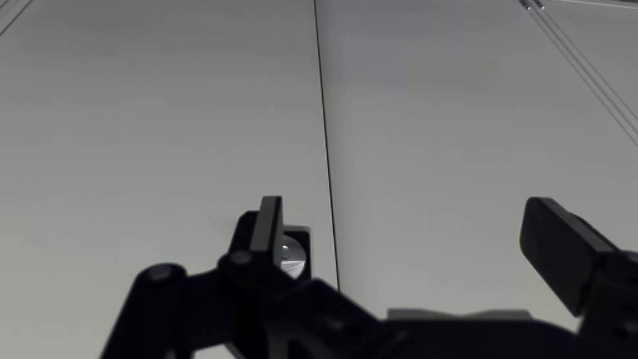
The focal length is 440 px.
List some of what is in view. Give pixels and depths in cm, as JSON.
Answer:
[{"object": "latch", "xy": [294, 255], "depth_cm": 57.0}]

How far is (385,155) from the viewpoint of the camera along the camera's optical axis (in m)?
0.76

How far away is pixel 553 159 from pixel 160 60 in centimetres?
76.3

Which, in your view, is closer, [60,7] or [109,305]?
[109,305]

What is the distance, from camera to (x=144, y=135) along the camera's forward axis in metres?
0.70

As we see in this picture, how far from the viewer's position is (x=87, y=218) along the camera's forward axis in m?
0.59

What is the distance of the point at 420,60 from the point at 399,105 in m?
0.19

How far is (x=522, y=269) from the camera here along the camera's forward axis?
0.62 m

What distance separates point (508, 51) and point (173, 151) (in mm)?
844

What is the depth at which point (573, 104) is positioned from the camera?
949mm

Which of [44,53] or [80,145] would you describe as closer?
[80,145]

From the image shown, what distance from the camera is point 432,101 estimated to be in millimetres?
892

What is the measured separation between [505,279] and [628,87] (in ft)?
2.36

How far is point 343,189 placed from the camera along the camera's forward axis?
70.1 cm

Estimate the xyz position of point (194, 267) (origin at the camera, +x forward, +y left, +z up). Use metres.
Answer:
(0.553, 0.155, -0.109)

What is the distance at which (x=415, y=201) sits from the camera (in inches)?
27.40

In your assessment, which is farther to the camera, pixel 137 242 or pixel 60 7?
pixel 60 7

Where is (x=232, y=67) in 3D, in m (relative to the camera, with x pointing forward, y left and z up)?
(0.863, 0.171, 0.223)
